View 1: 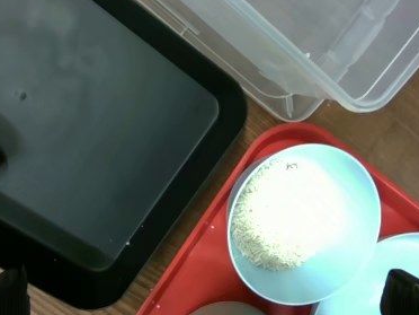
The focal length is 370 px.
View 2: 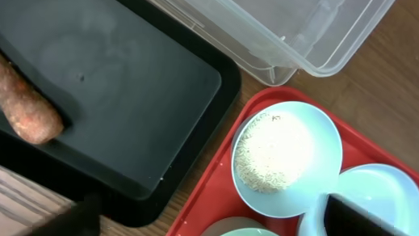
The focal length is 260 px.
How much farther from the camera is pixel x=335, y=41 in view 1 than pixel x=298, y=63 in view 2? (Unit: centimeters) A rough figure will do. 10
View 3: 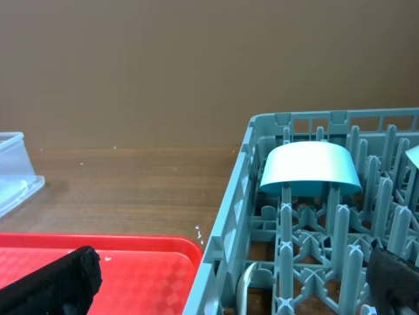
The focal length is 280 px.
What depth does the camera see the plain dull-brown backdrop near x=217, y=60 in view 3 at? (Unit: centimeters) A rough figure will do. 56
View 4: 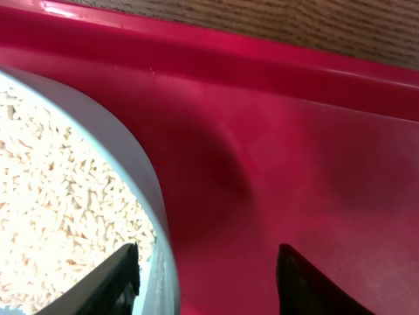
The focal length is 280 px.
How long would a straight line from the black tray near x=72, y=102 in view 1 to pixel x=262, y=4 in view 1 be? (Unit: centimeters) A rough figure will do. 16
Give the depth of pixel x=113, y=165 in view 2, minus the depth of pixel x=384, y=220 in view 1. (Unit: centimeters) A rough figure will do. -5
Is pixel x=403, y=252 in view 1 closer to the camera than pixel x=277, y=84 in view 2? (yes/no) No.
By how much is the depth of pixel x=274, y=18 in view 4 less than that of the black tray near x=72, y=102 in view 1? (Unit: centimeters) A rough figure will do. 17
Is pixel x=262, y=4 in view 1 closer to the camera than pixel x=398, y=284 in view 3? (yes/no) No.
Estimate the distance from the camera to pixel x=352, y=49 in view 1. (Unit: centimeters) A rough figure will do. 30
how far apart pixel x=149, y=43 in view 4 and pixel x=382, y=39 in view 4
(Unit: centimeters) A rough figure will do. 8
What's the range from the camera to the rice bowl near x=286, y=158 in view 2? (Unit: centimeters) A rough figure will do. 30
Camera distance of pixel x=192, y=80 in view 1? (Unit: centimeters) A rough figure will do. 27
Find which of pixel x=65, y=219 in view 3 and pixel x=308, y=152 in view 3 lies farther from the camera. pixel x=65, y=219 in view 3
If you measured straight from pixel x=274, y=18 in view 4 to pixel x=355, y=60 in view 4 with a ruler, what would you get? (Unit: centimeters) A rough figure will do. 3
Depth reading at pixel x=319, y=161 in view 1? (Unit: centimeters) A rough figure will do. 29
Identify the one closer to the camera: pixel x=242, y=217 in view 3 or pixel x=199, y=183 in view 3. pixel x=242, y=217 in view 3
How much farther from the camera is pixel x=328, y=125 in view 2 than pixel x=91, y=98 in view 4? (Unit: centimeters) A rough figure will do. 17
